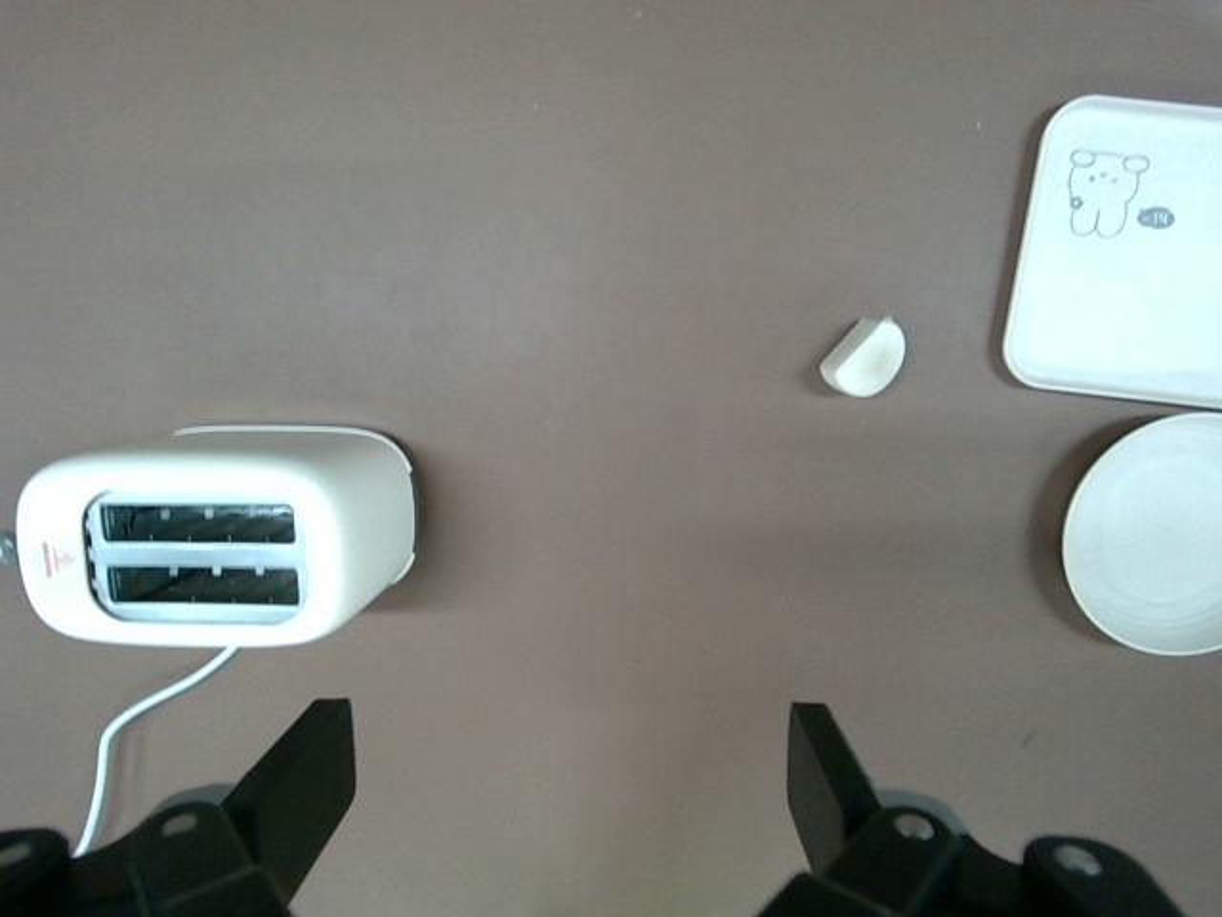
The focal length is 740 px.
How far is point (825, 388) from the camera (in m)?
0.607
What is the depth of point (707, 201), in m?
0.586
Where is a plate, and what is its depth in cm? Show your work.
Position in the image: (1142, 520)
Opposite edges: (1141, 428), (1141, 650)
Span in the image = 650 - 428 = 222 px
Physical span ~ 18.6 cm
Distance = focal length * physical span / span in the image = 740 * 18.6 / 222 = 62.0 cm
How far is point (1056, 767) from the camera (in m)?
0.652
